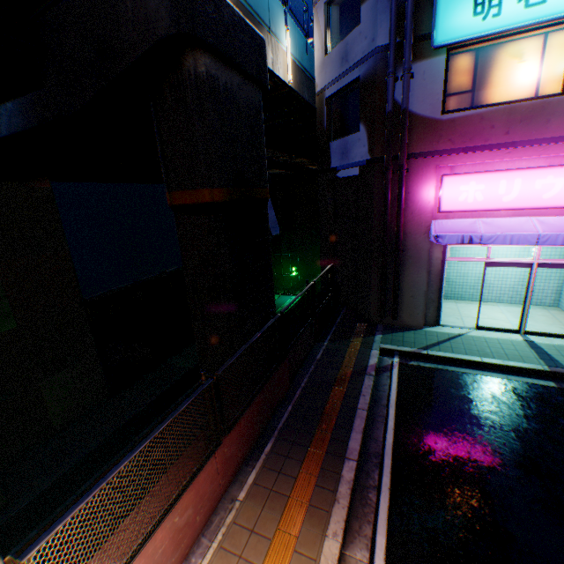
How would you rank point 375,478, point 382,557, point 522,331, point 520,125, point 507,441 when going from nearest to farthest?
point 382,557 → point 375,478 → point 507,441 → point 520,125 → point 522,331

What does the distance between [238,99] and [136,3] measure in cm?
259

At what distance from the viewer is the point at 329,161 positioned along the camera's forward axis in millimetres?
11508

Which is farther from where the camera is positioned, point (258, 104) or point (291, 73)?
point (291, 73)

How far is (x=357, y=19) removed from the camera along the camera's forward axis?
377 inches

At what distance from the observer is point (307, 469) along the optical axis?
5.15 m

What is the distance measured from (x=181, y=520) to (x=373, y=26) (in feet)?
40.1

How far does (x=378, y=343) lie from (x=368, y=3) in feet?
33.5

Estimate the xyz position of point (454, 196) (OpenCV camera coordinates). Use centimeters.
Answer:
(525, -259, 859)

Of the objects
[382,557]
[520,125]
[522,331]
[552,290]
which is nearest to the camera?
[382,557]

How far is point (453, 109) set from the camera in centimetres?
844

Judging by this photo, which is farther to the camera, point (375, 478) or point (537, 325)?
point (537, 325)

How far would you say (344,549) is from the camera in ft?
13.5

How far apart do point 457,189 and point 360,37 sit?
5.60 meters

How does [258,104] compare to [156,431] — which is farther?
[258,104]

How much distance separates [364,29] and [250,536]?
12603mm

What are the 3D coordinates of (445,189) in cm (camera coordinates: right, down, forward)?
(500, -284, 862)

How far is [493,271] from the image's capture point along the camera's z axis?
1152 centimetres

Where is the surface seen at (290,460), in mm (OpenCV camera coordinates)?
(159, 3387, 5352)

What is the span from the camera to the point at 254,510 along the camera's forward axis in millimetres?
4527

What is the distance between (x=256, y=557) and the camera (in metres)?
3.93

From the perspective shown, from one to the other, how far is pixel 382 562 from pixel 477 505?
1.90 m

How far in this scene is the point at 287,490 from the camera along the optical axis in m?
4.80
